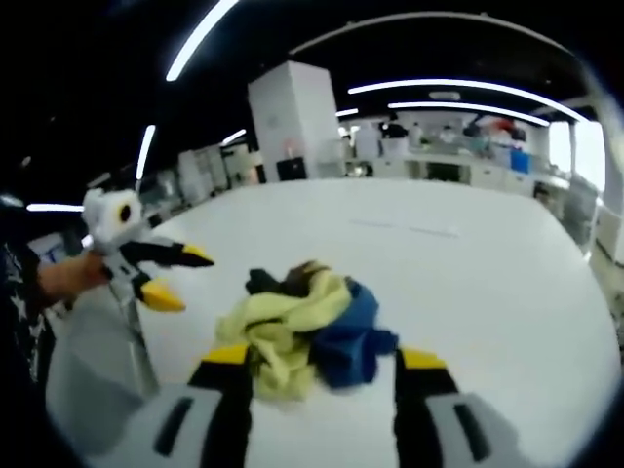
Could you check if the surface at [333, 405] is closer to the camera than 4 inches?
No.

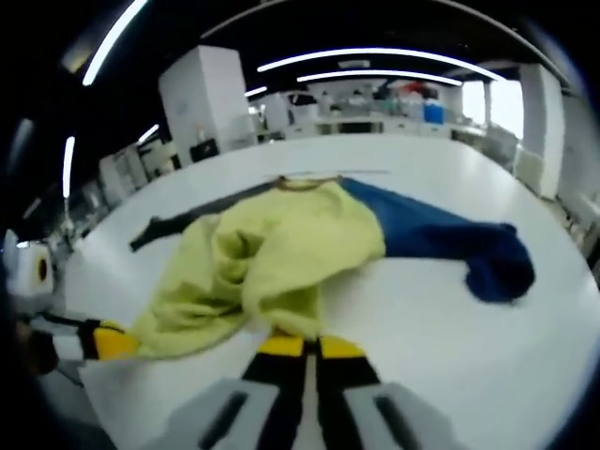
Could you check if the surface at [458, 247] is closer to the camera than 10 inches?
Yes.

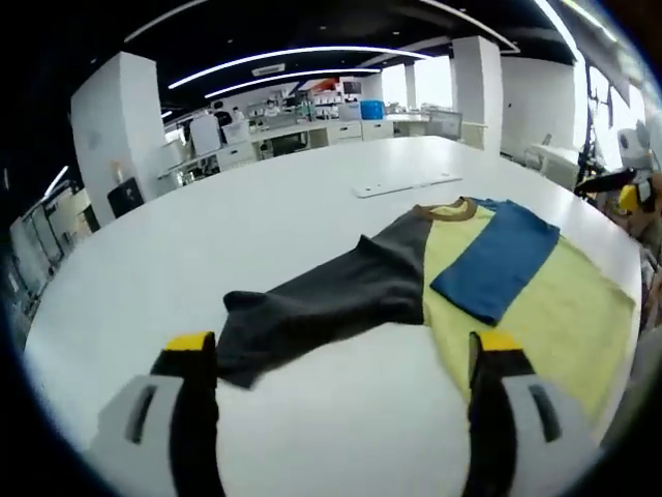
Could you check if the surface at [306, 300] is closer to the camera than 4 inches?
No.

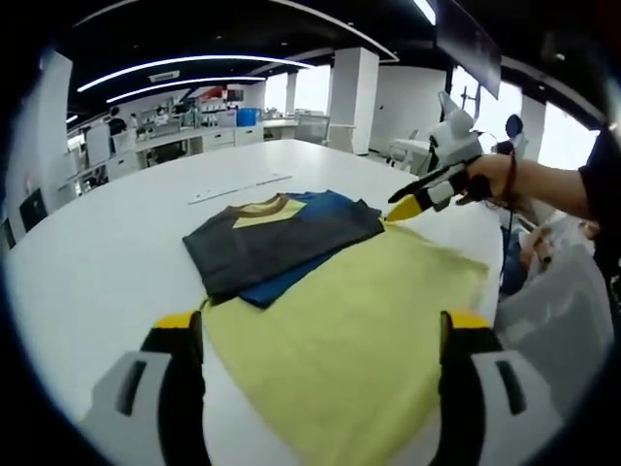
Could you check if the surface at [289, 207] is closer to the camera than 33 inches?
Yes.

